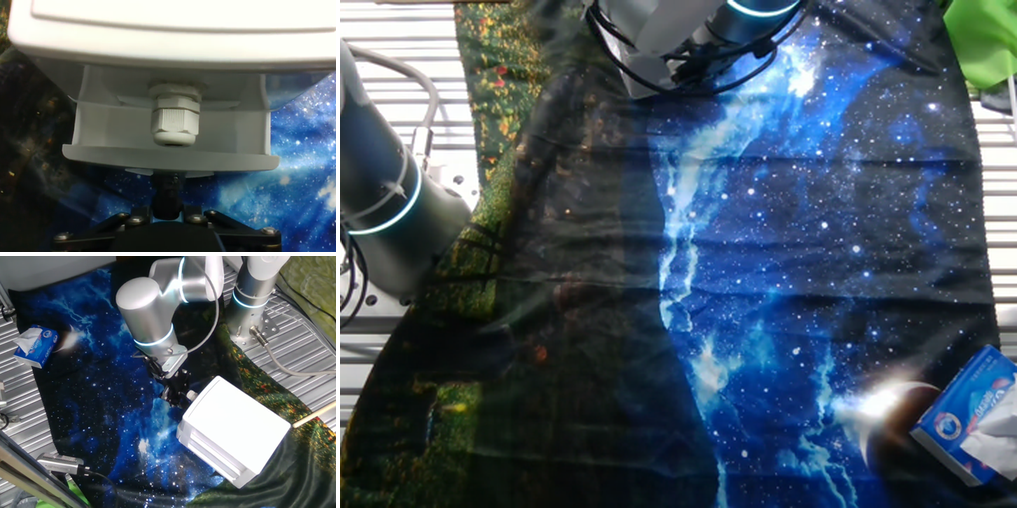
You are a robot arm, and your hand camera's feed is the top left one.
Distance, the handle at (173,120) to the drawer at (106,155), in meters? 0.09
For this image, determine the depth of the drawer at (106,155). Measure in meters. 0.26
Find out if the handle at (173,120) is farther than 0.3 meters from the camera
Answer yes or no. no
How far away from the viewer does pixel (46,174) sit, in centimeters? 34
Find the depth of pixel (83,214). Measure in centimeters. 33
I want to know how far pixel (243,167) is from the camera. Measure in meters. 0.25
